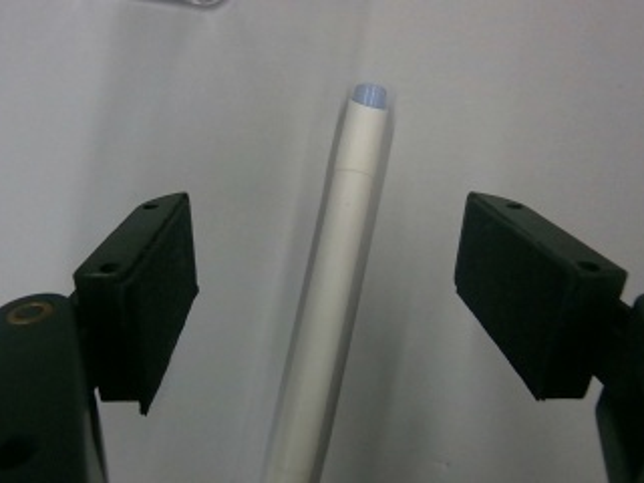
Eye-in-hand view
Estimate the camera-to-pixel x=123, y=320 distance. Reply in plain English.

0.070 m from the camera.

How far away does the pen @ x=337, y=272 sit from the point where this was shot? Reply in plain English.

The depth is 0.137 m.

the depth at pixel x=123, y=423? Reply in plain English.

Around 0.146 m.

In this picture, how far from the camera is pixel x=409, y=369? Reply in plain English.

Pixel x=409, y=369 sits about 0.143 m away.

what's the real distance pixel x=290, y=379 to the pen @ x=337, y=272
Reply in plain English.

About 0.037 m apart.

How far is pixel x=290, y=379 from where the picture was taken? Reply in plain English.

Somewhere near 0.139 m.

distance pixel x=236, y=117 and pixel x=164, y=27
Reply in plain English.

approx 0.044 m

